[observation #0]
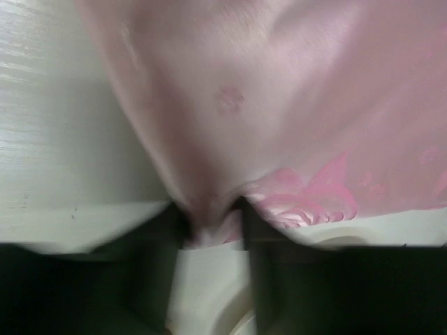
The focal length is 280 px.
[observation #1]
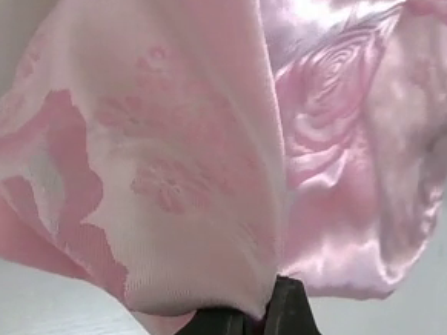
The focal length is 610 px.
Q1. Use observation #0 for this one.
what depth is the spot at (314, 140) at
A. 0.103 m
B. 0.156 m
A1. B

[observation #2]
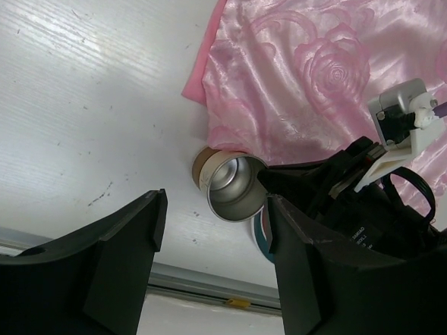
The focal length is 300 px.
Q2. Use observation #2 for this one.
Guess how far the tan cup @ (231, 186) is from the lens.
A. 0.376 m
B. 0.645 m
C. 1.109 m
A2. A

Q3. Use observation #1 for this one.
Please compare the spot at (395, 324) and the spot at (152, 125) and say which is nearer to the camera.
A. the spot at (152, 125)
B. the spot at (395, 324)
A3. A

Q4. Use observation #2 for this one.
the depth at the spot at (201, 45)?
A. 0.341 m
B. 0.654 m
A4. A

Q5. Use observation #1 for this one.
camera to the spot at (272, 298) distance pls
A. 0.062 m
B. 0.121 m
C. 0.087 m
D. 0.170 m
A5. B

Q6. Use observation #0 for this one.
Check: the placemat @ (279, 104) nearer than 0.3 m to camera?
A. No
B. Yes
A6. B

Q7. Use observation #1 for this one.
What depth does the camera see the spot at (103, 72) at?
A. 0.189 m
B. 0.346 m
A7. A

